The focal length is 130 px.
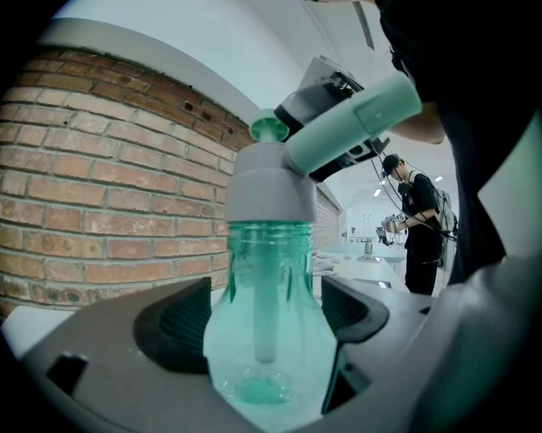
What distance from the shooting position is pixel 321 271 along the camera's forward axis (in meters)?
0.563

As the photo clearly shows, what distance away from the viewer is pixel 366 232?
11.871 feet

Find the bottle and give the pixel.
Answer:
(267, 322)

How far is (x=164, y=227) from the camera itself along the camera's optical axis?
0.941 ft

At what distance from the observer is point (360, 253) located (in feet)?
3.188

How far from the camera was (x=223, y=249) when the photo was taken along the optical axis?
43.7 centimetres

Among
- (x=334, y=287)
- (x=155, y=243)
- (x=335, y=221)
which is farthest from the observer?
(x=335, y=221)

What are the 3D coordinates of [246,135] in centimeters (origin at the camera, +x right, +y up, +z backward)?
(-11.4, 39.0, -54.1)

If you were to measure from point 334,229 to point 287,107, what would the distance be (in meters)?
2.506

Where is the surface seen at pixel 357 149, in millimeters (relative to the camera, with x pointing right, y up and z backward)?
(111, 87, -132)

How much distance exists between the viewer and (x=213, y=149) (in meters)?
0.413

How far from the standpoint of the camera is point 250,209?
0.307 ft

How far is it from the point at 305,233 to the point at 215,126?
1.760ft

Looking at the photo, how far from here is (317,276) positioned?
0.527 m

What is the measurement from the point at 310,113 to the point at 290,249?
94mm

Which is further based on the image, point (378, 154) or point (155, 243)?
point (155, 243)

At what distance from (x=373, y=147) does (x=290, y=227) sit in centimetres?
14.4

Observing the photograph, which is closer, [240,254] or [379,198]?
[240,254]
